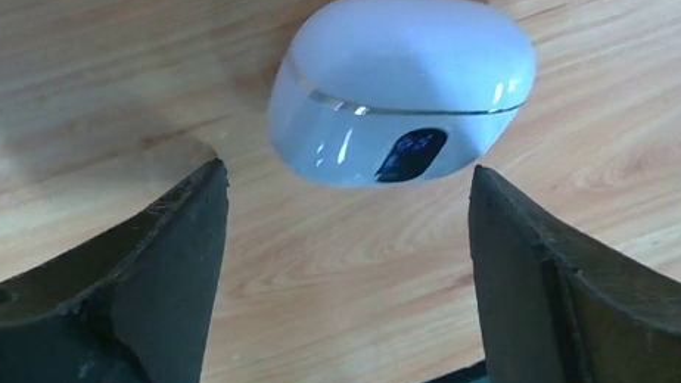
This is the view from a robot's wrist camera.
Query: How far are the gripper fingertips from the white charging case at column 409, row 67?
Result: 4.4 cm
